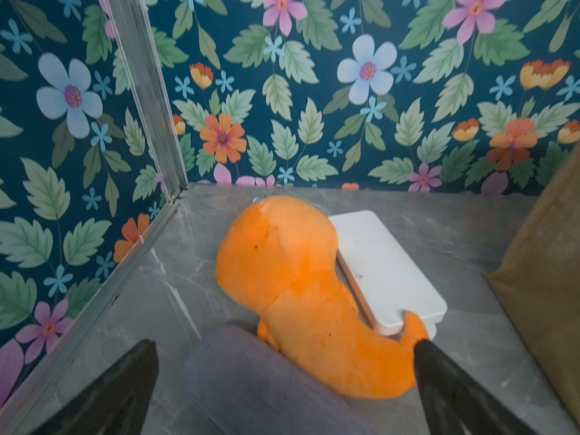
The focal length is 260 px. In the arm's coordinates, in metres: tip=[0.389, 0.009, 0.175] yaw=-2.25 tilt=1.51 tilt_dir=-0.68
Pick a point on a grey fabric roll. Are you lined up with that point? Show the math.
Grey fabric roll: pixel (253, 393)
Spot straight below the gripper: below the picture
Gap right in the picture ≈ -0.025 m
Gap up in the picture ≈ 0.043 m
Picture right, in the arm's axes = (cos(yaw), sin(yaw)) = (cos(-2.25), sin(-2.25)) = (-0.628, -0.778)
Picture up, in the arm's axes = (-sin(yaw), cos(yaw)) = (0.778, -0.628)
Move = gap right × picture right + gap up × picture up = -0.025 × (-0.628, -0.778) + 0.043 × (0.778, -0.628) = (0.049, -0.008) m
Target = tip + move = (0.389, 0.009) + (0.049, -0.008) = (0.438, 0.001) m
Distance to move = √(0.049² + (-0.008)²) = 0.050 m
Lined up (within 0.02 m)? 0.050 ≥ 0.02, so no
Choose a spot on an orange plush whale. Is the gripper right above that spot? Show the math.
Orange plush whale: pixel (276, 274)
Spot straight below the gripper: below the picture
Gap right in the picture ≈ -0.011 m
Gap up in the picture ≈ 0.113 m
Picture right, in the arm's axes = (cos(yaw), sin(yaw)) = (cos(-2.25), sin(-2.25)) = (-0.628, -0.778)
Picture up, in the arm's axes = (-sin(yaw), cos(yaw)) = (0.778, -0.628)
Move = gap right × picture right + gap up × picture up = -0.011 × (-0.628, -0.778) + 0.113 × (0.778, -0.628) = (0.095, -0.062) m
Target = tip + move = (0.389, 0.009) + (0.095, -0.062) = (0.484, -0.053) m
Distance to move = √(0.095² + (-0.062)²) = 0.113 m
Lined up (within 0.02 m)? 0.113 ≥ 0.02, so no
